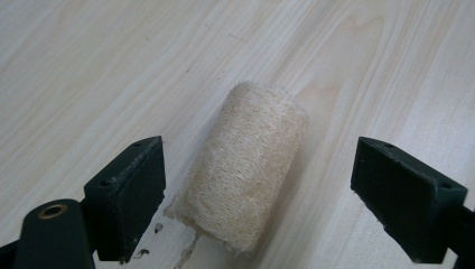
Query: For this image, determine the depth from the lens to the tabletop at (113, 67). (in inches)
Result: 7.9 in
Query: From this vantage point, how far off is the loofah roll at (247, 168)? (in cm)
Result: 11.3 cm
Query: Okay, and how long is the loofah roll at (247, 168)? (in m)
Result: 0.077 m
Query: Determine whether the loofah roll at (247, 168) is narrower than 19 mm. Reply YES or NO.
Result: NO
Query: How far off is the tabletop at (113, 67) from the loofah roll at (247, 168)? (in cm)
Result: 15.6 cm
